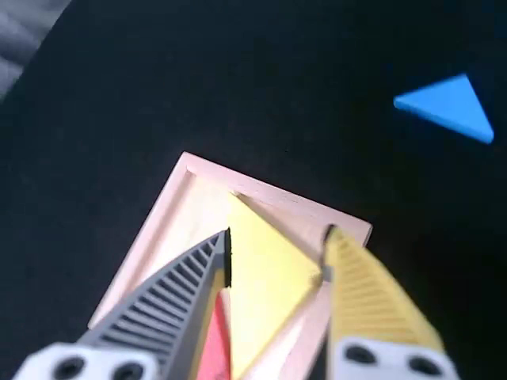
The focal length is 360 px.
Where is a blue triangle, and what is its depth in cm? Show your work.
Location: (444, 107)
Endpoints: (440, 126), (461, 74)
Apparent size = √((461 − 440)² + (126 − 74)²) = 56 px
True size ≈ 3.0 cm
Depth = focal length × true size ÷ apparent size = 360 × 3.0 ÷ 56 = 19.3 cm
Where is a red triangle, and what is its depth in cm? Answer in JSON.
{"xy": [212, 351], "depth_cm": 18.1}
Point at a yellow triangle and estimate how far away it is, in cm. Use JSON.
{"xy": [265, 270], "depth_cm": 19.0}
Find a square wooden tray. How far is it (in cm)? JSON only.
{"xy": [162, 226], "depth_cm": 22.3}
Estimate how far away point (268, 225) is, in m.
0.20
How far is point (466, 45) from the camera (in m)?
0.19
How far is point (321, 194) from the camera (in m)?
0.20
